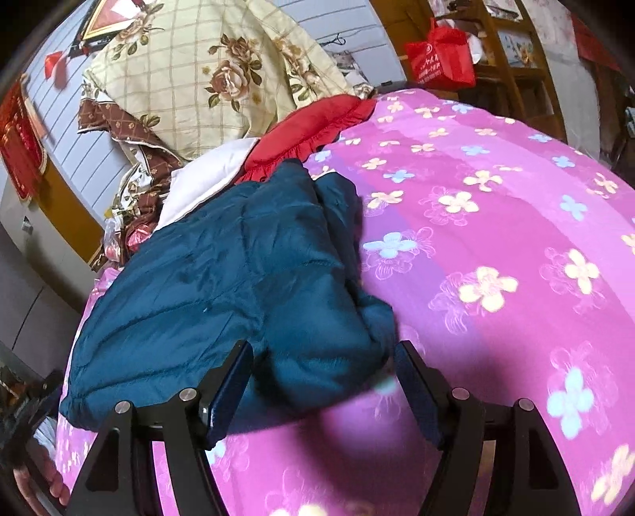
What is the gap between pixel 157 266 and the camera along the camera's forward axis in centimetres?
21.8

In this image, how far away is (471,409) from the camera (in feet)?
0.198

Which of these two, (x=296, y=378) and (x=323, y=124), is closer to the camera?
(x=296, y=378)

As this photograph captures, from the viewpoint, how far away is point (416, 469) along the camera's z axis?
10.4cm

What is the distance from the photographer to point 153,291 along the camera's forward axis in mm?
192

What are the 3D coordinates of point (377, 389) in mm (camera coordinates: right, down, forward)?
(38, 72, 149)

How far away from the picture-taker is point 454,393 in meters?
0.069

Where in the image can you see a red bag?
[441,56]

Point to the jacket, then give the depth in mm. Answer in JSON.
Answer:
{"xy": [222, 270], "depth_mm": 182}

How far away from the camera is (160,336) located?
0.164 metres

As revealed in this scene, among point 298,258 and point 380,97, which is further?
point 380,97

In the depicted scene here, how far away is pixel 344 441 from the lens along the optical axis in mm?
135

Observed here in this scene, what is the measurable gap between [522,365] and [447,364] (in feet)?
0.179

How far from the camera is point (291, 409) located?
0.432ft

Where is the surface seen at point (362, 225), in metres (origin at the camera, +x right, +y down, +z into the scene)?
(0.047, -0.062, 0.265)

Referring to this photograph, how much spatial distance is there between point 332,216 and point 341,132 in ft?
1.355

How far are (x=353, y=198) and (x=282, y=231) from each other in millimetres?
117

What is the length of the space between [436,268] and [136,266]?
32.0cm
